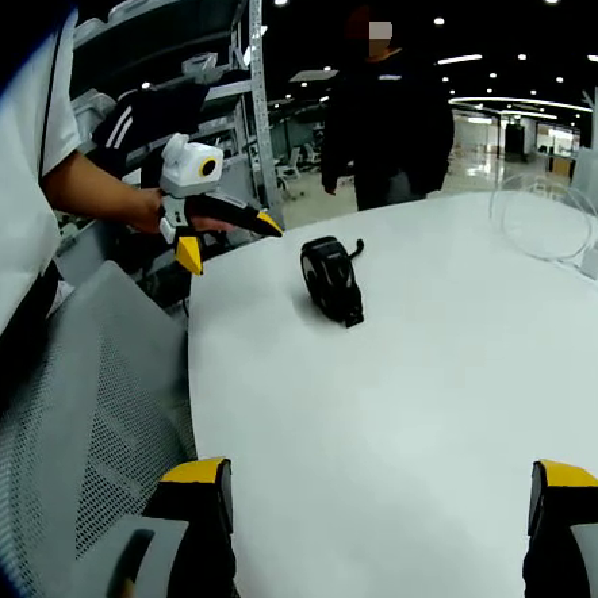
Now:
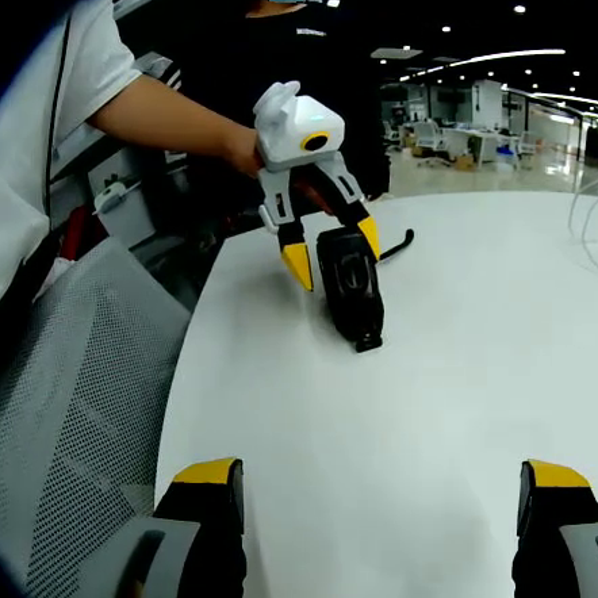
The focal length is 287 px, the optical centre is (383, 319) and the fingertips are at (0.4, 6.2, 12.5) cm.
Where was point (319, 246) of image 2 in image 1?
[304, 253]
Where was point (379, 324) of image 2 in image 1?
[359, 306]
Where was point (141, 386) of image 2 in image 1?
[157, 394]
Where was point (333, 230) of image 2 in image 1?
[314, 240]
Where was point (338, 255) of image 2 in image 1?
[324, 255]
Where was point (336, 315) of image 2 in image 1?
[323, 304]
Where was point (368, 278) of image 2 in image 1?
[349, 271]
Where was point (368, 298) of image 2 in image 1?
[349, 287]
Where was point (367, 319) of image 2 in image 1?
[349, 304]
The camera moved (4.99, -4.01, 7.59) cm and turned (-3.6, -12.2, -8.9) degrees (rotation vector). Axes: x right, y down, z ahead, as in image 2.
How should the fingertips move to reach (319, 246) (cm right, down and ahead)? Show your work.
Same point in image 1: (304, 253)
Lens distortion: small
Corrected for the turn = (304, 253) rotated by (3.6, 12.2, 8.9) degrees = (378, 229)
Parallax in x = 378 − 319 = 59 px
Pixels from centre = 378 − 383 = -5 px
Depth = (focal length × move right − pixels from centre × move ahead) / parallax = (287 × 4.99 − (-5) × 7.59) / 59 = (1432.13 − (-37.95)) / 59 = 1470.08 / 59 = 24.9 cm
Right of the camera ≈ -5.8 cm
Down from the camera ≈ -6.6 cm
From the fingertips = (right, down, depth) − fingertips = (-5.8, -6.6, 24.9) − (0.4, 6.2, 12.5) = (-6.2, -12.8, 12.4) cm
Would closing now pinch that exact spot? no
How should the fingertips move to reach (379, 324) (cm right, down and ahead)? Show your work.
Same point in image 1: (359, 306)
Lens distortion: small
Corrected for the turn = (359, 306) rotated by (3.6, 12.2, 8.9) degrees = (424, 289)
Parallax in x = 424 − 379 = 45 px
Pixels from centre = 424 − 383 = 41 px
Depth = (focal length × move right − pixels from centre × move ahead) / parallax = (287 × 4.99 − 41 × 7.59) / 45 = (1432.13 − 311.19) / 45 = 1120.94 / 45 = 24.9 cm
Right of the camera = (x − centre x) × depth / focal length = (379 − 383) × 24.9 / 287 = -0.3 cm
Down from the camera = (y − centre y) × depth / focal length = (324 − 319) × 24.9 / 287 = 0.4 cm
From the fingertips = (right, down, depth) − fingertips = (-0.3, 0.4, 24.9) − (0.4, 6.2, 12.5) = (-0.7, -5.8, 12.4) cm
Would closing now pinch that exact spot? no
